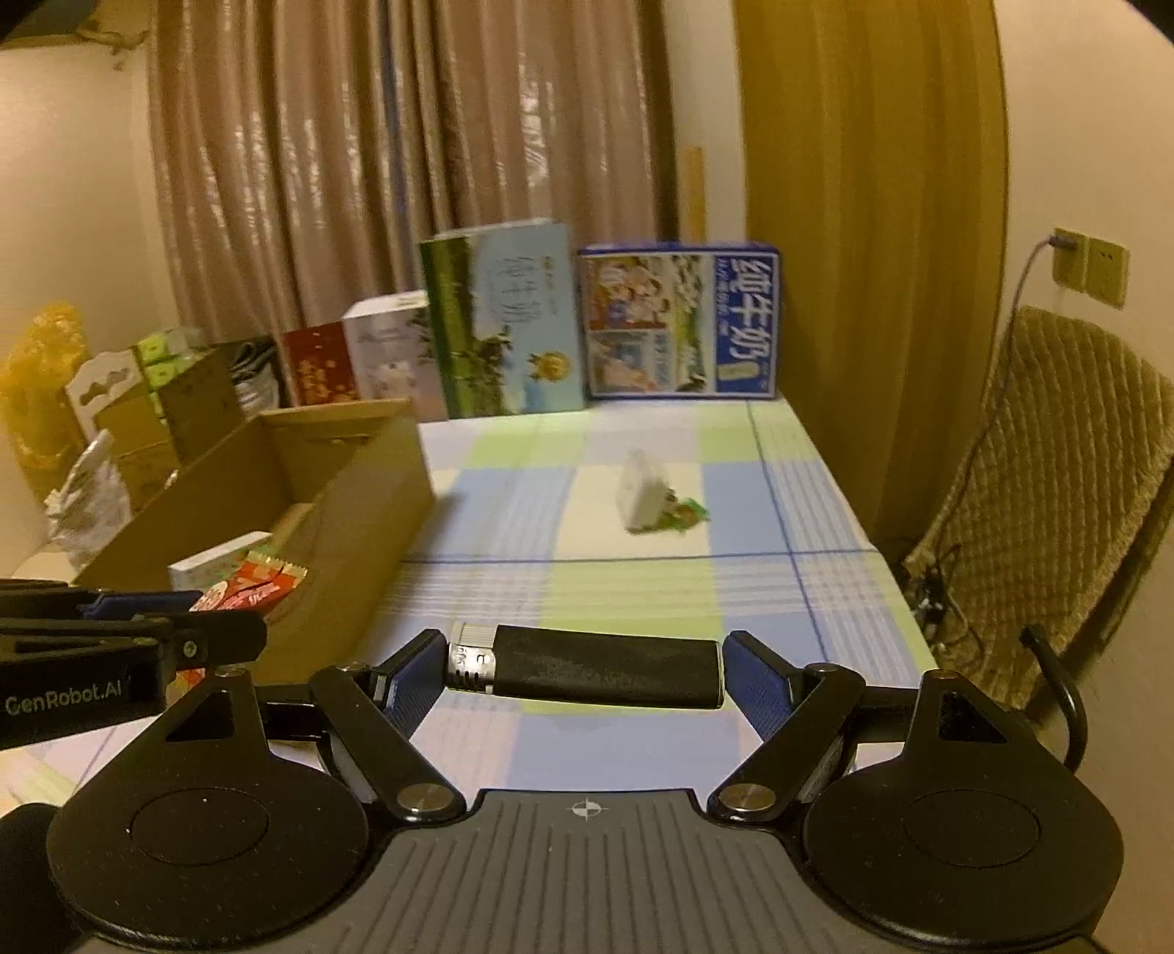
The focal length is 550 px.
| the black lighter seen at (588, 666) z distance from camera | 14 centimeters |
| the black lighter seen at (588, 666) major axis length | 7 centimeters |
